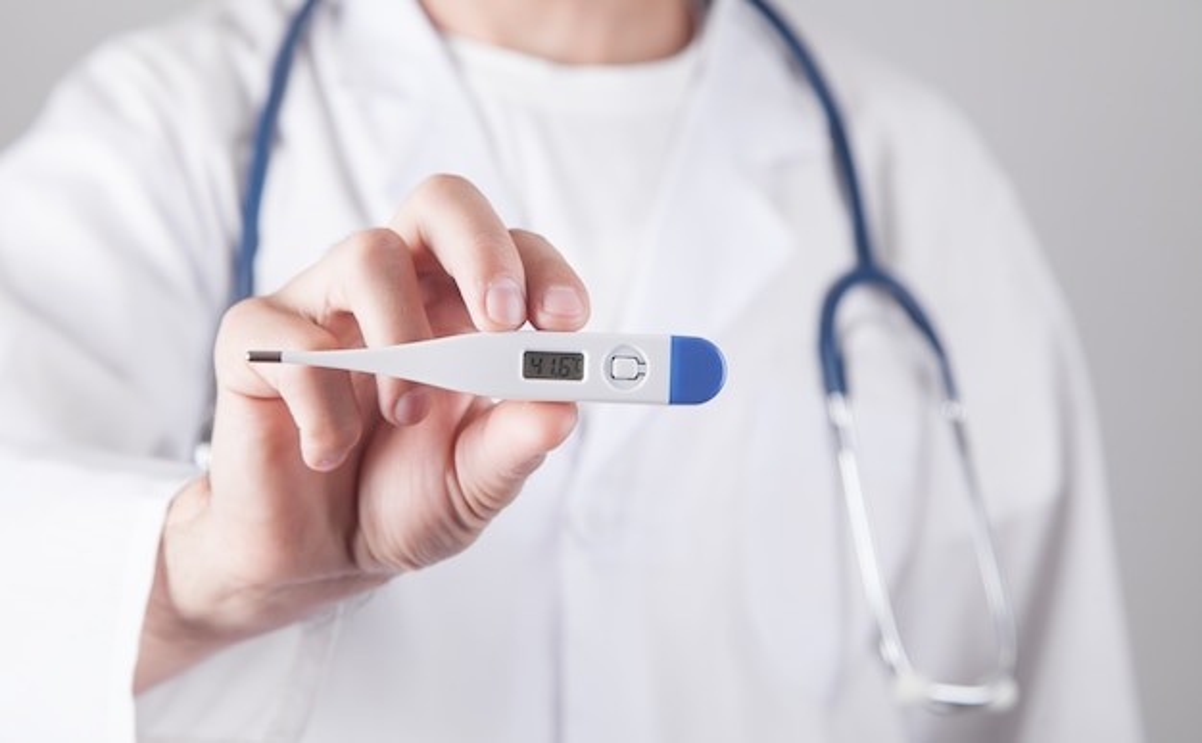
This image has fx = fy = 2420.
[INFO] physical length of the digital thermometer located at <542, 365>: 12 cm
[INFO] the digital thermometer located at <542, 365> camera distance: 64 cm
